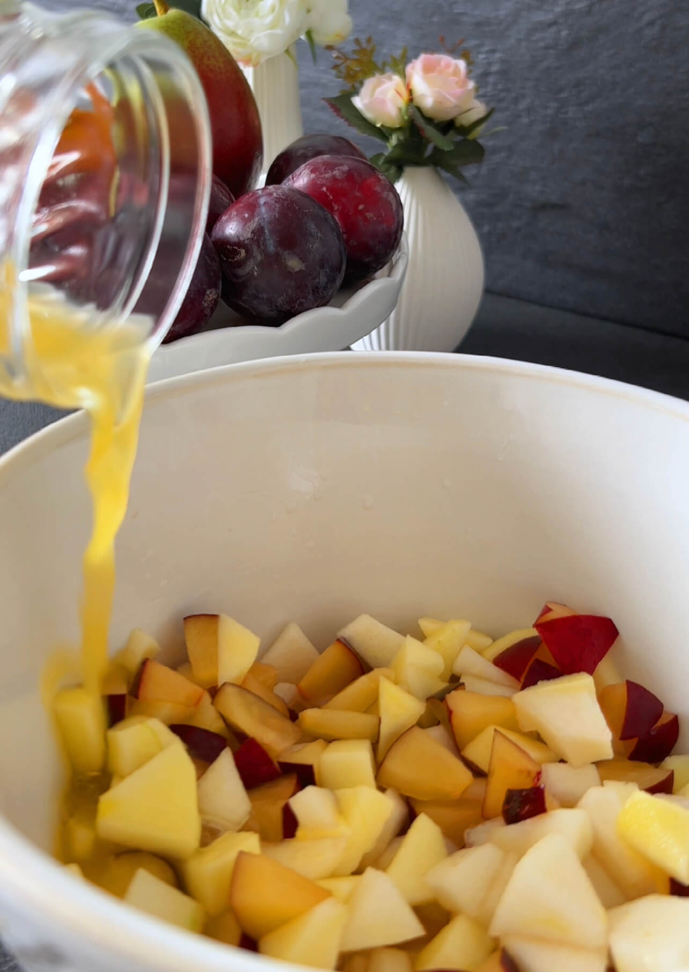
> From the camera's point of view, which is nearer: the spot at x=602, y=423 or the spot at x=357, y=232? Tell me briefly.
Should be the spot at x=602, y=423.
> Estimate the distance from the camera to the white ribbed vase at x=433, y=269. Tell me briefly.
Roughly 69.9 centimeters.
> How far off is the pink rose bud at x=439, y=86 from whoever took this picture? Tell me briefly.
About 66.3 centimeters from the camera.
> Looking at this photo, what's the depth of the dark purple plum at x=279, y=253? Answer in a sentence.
It's roughly 56.4 centimeters from the lens.
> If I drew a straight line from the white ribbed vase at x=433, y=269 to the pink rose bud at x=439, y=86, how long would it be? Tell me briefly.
Just about 8.7 centimeters.
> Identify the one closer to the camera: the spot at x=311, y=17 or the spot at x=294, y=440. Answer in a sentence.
The spot at x=294, y=440 sits closer.
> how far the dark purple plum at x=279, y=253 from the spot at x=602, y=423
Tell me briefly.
Roughly 14.6 centimeters in a straight line.
